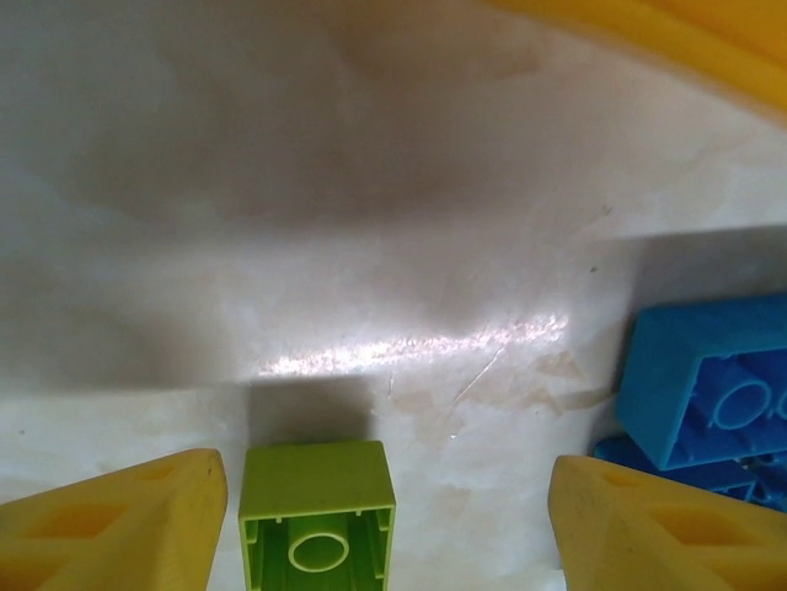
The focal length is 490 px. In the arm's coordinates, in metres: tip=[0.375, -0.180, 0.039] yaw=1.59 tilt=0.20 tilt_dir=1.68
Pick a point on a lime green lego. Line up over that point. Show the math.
Lime green lego: at (317, 504)
Spot straight below the gripper: (368, 401)
Offset right in the image ≈ -0.014 m
Offset up in the image ≈ -0.008 m
Image right, in the arm's axes = (cos(yaw), sin(yaw)) = (cos(1.59), sin(1.59)) = (-0.019, 1.000)
Image up, in the arm's axes = (-sin(yaw), cos(yaw)) = (-1.000, -0.019)
Move = offset right * image right + offset up * image up = -0.014 * (-0.019, 1.000) + (-0.008) * (-1.000, -0.019) = (0.008, -0.014) m
Goal = tip + move = (0.375, -0.180) + (0.008, -0.014) = (0.383, -0.194) m
Length of the move = sqrt(0.008^2 + (-0.014)^2) = 0.016 m
Lined up before moving (within 0.02 m)? 0.016 < 0.02, so yes
